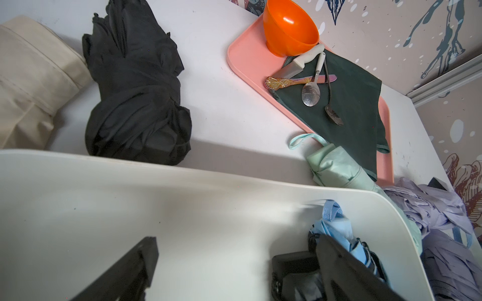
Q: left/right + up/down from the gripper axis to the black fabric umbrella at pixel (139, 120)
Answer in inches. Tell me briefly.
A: Go 3.0in to the left and 1.8in up.
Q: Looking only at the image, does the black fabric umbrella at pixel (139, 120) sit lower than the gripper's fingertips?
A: No.
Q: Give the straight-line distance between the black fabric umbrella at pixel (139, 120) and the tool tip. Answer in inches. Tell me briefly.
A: approx 4.3in
